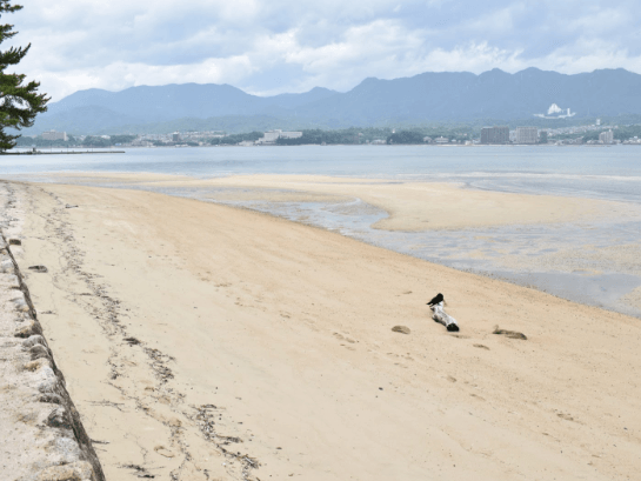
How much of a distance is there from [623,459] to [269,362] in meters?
3.71

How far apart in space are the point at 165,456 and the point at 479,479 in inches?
97.0

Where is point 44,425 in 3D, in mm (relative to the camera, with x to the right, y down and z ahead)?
(-1595, 1066, 3279)

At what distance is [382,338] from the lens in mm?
7962

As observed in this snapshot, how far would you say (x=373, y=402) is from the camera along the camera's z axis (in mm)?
5694

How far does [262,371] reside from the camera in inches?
243

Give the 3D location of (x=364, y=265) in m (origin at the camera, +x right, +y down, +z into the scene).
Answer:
(1.06, 0.60, 13.62)

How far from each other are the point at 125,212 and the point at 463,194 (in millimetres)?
21721

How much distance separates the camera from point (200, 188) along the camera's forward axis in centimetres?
3829

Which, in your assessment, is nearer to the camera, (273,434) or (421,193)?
(273,434)

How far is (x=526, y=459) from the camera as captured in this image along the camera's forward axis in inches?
193

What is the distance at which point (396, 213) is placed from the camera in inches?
1027

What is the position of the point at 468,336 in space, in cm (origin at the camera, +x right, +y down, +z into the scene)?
(224, 146, 841)

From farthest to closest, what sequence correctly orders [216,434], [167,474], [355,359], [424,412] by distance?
[355,359], [424,412], [216,434], [167,474]

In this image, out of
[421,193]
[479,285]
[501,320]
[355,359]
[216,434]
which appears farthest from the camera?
[421,193]

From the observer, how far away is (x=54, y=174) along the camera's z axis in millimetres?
54275

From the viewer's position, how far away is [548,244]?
18455 mm

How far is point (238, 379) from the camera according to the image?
582 centimetres

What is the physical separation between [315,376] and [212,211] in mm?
16862

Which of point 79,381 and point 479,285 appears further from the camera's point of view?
point 479,285

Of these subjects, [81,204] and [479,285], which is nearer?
[479,285]

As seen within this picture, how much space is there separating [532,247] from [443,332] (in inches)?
421

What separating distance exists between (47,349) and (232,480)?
6.04 ft
